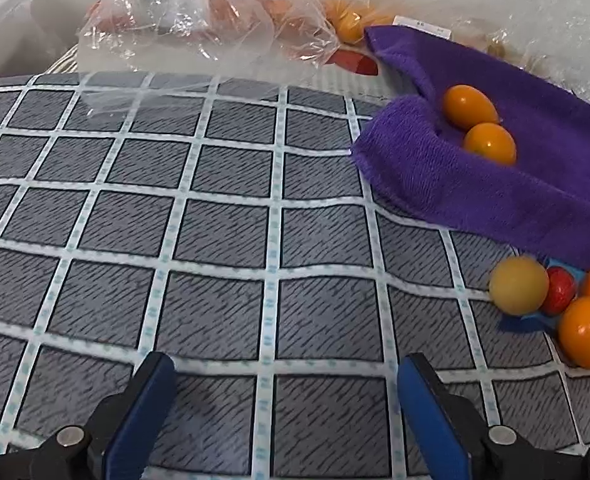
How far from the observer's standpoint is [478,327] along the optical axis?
0.14m

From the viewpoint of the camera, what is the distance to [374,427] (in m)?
0.11

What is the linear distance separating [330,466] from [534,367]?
0.10 m

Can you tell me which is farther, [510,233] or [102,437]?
[510,233]

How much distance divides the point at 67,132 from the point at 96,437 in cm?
17.7

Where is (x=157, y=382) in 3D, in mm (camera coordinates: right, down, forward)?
(-37, 38, 93)

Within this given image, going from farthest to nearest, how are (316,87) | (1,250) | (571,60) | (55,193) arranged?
(571,60)
(316,87)
(55,193)
(1,250)

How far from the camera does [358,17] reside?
32.4cm

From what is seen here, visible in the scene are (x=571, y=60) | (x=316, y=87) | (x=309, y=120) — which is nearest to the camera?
(x=309, y=120)

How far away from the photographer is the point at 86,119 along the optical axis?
19.0 centimetres

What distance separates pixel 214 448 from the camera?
0.333 feet

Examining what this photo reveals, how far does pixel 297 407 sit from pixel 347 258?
0.06 metres

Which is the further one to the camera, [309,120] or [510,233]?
[309,120]

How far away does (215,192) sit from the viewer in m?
0.17

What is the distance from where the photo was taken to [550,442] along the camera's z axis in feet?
0.36

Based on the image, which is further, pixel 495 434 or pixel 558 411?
pixel 558 411

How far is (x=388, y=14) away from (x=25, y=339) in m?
0.38

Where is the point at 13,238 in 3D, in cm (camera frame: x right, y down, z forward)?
(-12.3, -0.2, 13.6)

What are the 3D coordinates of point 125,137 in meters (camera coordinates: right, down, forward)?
(-0.090, -0.055, 0.186)

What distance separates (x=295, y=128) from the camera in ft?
0.68

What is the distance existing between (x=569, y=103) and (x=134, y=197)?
0.38m

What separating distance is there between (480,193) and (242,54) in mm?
172

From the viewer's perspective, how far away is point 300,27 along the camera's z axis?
0.23 metres
